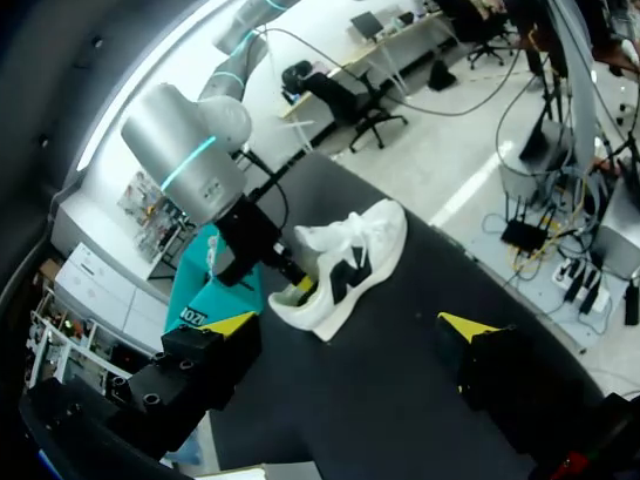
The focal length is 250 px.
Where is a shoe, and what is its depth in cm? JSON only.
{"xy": [362, 245], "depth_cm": 39.1}
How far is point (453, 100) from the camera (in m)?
2.15
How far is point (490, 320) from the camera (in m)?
0.27
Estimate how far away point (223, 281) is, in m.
0.30
